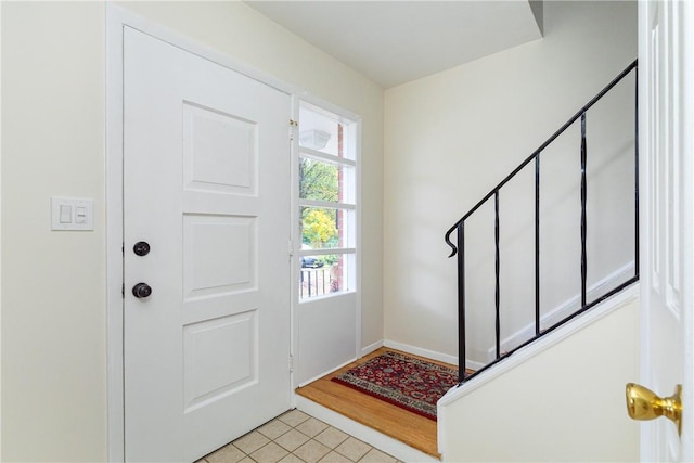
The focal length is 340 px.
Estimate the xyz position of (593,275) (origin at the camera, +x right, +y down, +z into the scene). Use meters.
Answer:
(1.50, 0.27, 2.07)

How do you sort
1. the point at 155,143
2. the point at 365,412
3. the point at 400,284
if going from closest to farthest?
the point at 155,143 < the point at 365,412 < the point at 400,284

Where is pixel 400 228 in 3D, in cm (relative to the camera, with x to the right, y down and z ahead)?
(45, -3, 284)

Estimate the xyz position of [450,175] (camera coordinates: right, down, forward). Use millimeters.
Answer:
(785, -428, 2578)

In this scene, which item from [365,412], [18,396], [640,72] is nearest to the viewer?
[640,72]

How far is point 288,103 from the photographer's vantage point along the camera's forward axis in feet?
6.81

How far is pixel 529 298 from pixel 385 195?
1339mm

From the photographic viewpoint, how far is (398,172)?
2848 millimetres

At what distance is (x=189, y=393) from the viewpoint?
63.3 inches

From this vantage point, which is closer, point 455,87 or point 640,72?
point 640,72

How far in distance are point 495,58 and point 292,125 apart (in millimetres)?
1518

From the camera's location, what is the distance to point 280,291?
2.03m

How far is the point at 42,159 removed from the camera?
121 cm

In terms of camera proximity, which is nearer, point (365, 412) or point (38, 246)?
point (38, 246)

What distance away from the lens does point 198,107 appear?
5.43 ft

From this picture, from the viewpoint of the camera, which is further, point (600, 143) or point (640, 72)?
point (600, 143)

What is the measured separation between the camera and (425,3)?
1.88 metres

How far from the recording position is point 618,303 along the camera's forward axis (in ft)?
3.71

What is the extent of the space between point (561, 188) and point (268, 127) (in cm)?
184

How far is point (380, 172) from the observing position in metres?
2.88

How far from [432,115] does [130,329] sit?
2.40 metres

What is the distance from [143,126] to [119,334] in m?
0.88

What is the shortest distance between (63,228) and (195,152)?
62 centimetres
